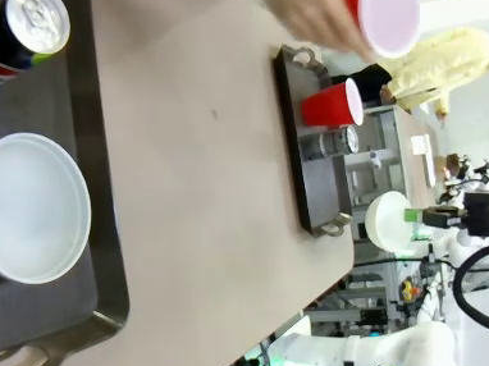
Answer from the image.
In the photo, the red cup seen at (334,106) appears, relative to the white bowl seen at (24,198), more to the right.
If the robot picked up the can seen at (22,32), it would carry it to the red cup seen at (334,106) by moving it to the right in the frame.
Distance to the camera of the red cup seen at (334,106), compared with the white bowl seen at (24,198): farther.
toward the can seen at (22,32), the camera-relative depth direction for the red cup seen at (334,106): closer
